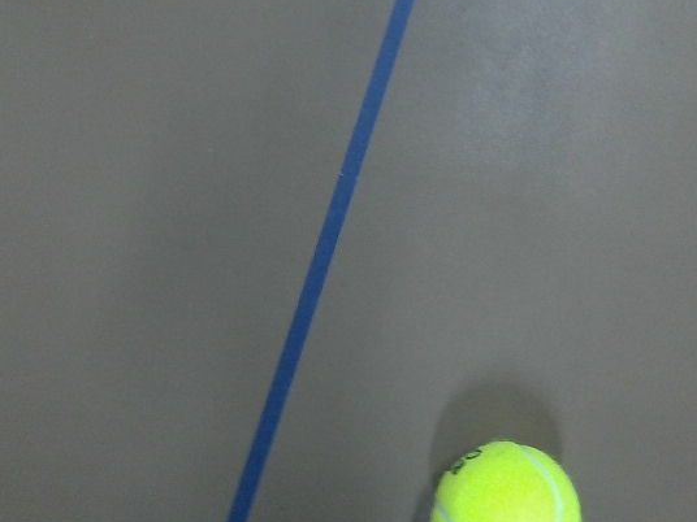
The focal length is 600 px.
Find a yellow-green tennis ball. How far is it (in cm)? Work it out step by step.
Location: (503, 495)
Edges: (436, 494), (575, 494)
Size in pixels = 575 − 436 = 139 px
True size ≈ 6.5 cm
Distance = focal length × true size / size in pixels = 600 × 6.5 / 139 = 28.1 cm
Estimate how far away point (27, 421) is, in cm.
31.2
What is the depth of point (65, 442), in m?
0.312
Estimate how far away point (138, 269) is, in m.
0.320
